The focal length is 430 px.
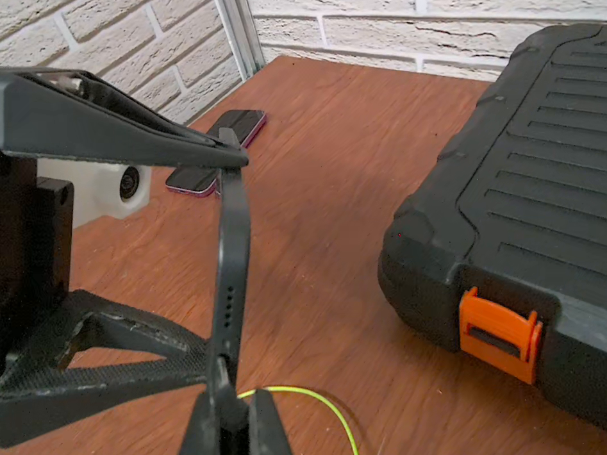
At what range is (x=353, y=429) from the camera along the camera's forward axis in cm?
27.3

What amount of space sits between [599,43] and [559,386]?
24.4 cm

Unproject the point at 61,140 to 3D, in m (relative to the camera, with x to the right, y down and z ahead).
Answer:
(-0.067, -0.022, 0.108)

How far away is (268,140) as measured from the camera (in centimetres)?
50.8

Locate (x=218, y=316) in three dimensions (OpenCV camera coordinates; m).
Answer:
(-0.022, 0.020, 0.107)

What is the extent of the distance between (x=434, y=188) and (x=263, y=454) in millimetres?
229

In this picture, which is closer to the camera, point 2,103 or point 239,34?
point 2,103

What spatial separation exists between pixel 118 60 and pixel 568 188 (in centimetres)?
53.4

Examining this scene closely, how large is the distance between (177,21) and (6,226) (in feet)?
1.88

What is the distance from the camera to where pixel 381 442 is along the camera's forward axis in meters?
0.27

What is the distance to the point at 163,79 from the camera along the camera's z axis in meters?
0.62

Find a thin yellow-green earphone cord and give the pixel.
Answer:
(309, 392)

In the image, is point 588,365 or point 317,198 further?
point 317,198

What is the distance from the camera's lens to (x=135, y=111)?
14.3 cm

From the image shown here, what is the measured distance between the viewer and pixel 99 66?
1.753ft

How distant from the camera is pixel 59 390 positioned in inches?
4.99

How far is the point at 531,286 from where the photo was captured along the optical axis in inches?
8.90

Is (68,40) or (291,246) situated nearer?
(291,246)
